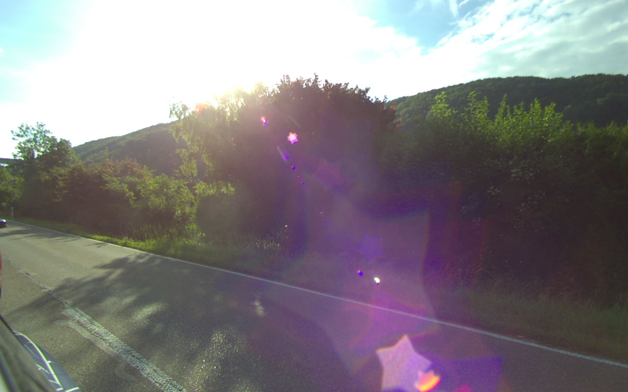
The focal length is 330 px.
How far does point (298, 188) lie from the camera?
441 inches

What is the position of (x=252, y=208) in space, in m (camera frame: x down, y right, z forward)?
(0.39, -2.03, 10.99)

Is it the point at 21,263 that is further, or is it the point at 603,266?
the point at 21,263

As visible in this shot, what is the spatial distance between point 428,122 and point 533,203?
345 centimetres

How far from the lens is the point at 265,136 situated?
36.9ft

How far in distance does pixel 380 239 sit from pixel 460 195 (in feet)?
9.92

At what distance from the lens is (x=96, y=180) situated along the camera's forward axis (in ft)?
69.8

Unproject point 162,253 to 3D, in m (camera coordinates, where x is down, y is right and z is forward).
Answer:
(1.63, -4.36, 9.54)

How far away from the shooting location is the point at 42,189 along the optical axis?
37830 millimetres

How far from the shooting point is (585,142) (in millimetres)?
7171

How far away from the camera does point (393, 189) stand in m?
10.5

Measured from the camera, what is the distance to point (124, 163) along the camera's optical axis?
24030 mm

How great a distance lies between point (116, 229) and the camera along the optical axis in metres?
20.2

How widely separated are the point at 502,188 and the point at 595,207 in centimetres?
173

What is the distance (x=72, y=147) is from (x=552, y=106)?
6562cm

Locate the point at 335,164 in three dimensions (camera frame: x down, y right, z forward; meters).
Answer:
(-1.01, 0.71, 10.93)

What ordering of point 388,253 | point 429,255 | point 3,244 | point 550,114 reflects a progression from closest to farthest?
point 550,114 → point 429,255 → point 388,253 → point 3,244

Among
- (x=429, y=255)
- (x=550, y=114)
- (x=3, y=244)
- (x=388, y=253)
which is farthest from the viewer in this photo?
(x=3, y=244)

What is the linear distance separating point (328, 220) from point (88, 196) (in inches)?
692

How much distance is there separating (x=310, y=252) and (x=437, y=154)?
18.3 feet

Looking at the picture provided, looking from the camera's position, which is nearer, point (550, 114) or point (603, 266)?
point (603, 266)

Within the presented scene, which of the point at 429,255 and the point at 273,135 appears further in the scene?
the point at 273,135

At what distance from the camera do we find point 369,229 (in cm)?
1044
